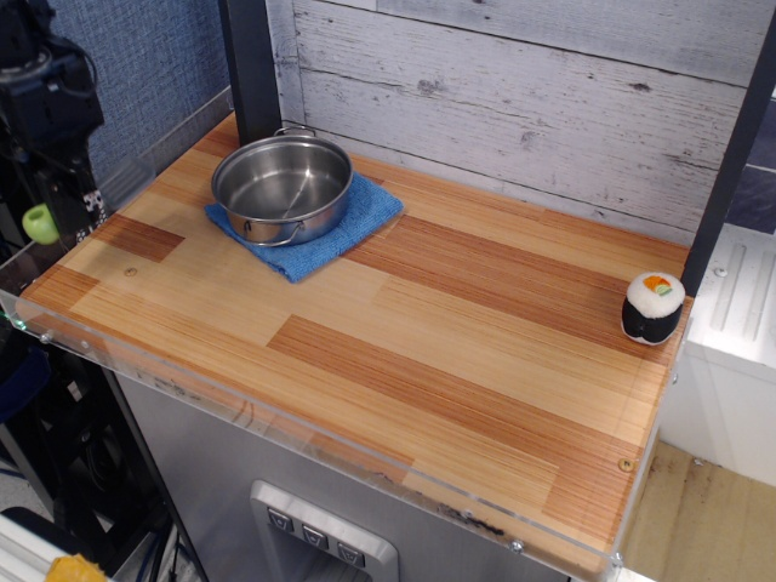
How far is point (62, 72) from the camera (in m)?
0.413
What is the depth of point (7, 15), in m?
0.377
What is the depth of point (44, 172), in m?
0.429
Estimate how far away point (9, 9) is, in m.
0.376
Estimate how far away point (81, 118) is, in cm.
43.5
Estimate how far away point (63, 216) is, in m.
0.447
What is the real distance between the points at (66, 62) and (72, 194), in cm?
7.4
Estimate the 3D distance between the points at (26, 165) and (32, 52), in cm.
8.4
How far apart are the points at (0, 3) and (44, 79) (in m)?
0.045
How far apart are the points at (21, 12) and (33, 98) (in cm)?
4.6
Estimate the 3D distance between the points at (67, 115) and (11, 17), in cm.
6.3
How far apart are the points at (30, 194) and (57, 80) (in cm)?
9.0
